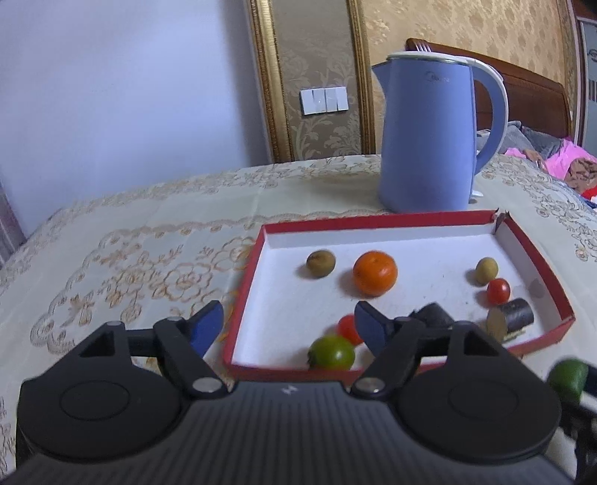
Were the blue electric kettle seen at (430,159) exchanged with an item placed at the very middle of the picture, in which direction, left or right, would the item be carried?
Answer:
Right.
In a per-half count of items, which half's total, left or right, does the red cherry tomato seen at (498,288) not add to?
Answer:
Left.
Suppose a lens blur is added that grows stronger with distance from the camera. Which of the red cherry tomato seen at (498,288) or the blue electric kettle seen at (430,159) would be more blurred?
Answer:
The blue electric kettle.
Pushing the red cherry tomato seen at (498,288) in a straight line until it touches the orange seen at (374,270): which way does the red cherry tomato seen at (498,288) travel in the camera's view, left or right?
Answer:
Left.
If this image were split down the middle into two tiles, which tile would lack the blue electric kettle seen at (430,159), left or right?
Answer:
Left.
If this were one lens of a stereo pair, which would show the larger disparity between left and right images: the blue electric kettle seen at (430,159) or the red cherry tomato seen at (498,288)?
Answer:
The red cherry tomato.
